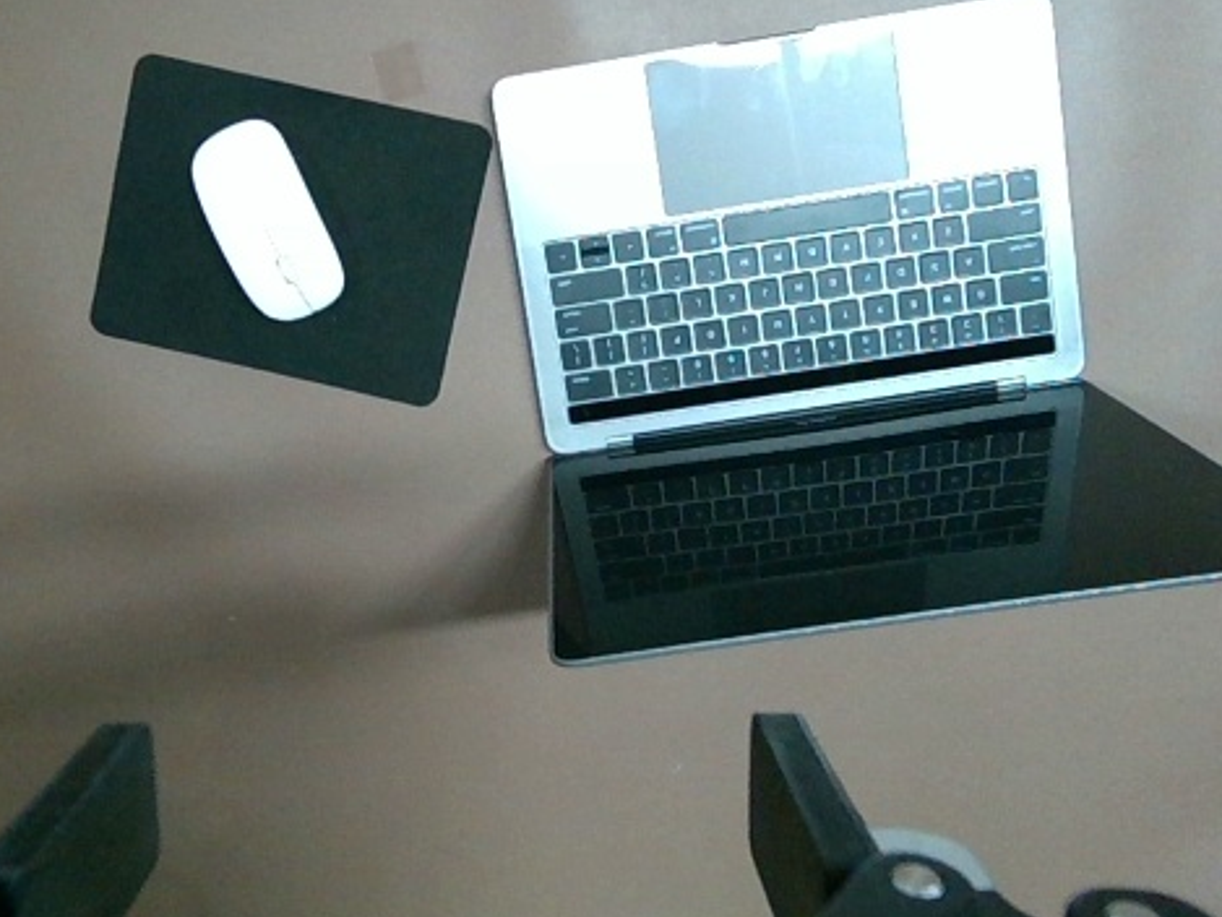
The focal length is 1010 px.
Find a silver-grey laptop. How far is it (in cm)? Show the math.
Position in the image: (769, 230)
Opposite edges: (518, 273), (1066, 186)
Span in the image = √((1066 - 518)² + (273 - 186)²) = 555 px
Actual span ≈ 30.2 cm
Depth = focal length · actual span / span in the image = 1010 · 30.2 / 555 = 55.0 cm
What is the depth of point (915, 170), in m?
0.547
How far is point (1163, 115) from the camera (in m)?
0.542
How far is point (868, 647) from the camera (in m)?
0.584
